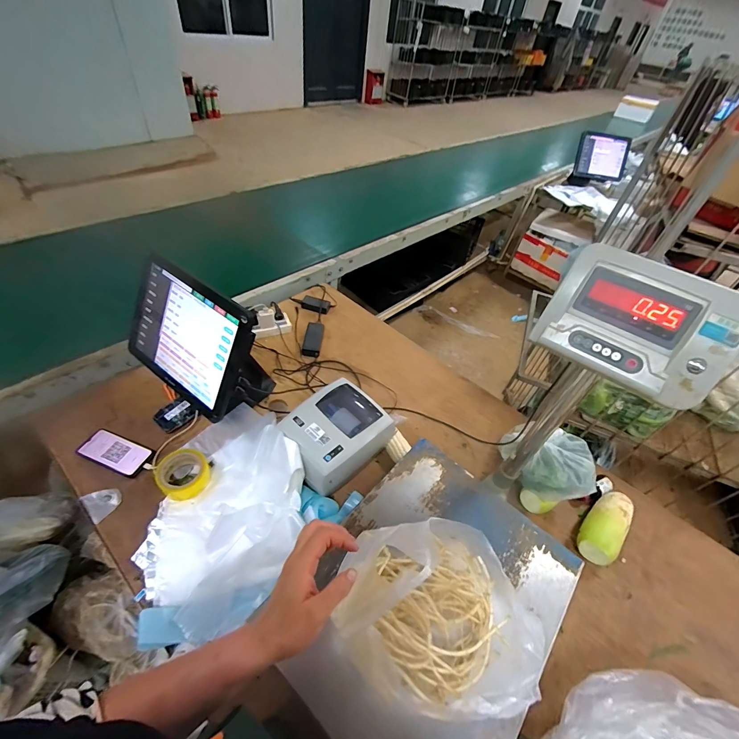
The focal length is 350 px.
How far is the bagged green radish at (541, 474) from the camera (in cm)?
87.4
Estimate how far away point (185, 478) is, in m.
0.795
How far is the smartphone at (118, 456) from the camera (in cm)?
84.7
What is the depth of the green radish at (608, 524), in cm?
82.9
